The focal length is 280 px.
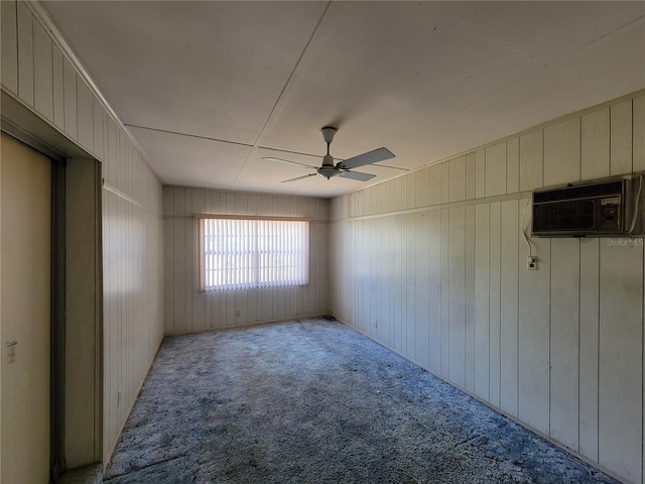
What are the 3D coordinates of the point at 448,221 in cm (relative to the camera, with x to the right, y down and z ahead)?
(144, -24, 313)

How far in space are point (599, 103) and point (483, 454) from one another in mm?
2636

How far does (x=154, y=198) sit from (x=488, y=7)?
416 centimetres

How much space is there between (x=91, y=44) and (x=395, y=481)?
304cm

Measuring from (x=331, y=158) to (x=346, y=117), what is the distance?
1.30 feet

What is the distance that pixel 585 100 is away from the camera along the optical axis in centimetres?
182

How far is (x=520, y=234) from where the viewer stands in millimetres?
2428

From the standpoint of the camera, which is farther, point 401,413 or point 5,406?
point 401,413

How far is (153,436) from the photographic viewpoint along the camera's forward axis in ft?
7.39

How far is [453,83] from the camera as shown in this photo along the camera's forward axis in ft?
5.36

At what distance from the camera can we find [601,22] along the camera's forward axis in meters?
1.18

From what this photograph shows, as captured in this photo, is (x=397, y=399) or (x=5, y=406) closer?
(x=5, y=406)

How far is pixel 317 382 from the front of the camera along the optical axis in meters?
3.12

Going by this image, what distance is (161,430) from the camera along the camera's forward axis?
233cm

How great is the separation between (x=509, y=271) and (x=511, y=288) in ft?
0.51

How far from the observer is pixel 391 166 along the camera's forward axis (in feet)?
11.2

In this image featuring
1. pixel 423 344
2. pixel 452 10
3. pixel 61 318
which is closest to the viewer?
pixel 452 10

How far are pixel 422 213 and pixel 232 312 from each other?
12.4 ft

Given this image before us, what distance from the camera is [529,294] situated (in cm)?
236

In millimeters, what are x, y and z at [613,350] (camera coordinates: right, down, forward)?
(1974, 735, 1867)

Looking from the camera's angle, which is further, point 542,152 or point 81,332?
point 542,152

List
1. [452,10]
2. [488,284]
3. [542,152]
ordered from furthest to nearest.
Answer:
[488,284], [542,152], [452,10]

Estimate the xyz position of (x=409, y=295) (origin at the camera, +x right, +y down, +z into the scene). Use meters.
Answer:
(1.18, 0.73, 3.73)
